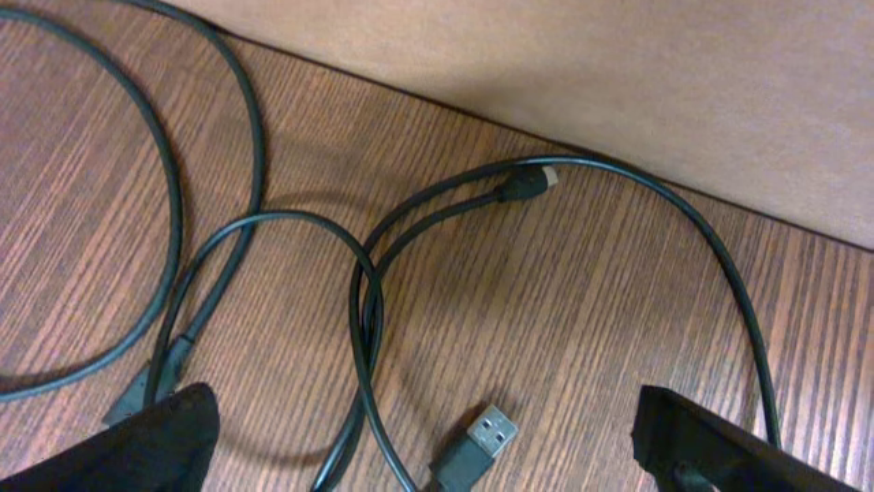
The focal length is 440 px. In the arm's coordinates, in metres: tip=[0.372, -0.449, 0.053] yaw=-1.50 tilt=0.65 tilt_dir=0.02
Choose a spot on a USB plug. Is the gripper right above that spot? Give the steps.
USB plug: pixel (478, 444)
Where the gripper would land: (426, 384)
Error right in the picture ≈ 0.018 m
Error up in the picture ≈ -0.018 m
Picture right, in the arm's axes = (cos(yaw), sin(yaw)) = (cos(-1.50), sin(-1.50)) = (0.071, -0.997)
Picture up, in the arm's axes = (-sin(yaw), cos(yaw)) = (0.997, 0.071)
Move = error right × picture right + error up × picture up = 0.018 × (0.071, -0.997) + (-0.018) × (0.997, 0.071) = (-0.017, -0.019) m
New position = tip + move = (0.372, -0.449) + (-0.017, -0.019) = (0.355, -0.468) m
Distance to move = √((-0.017)² + (-0.019)²) = 0.025 m
Lined up (within 0.02 m)? 0.025 ≥ 0.02, so no
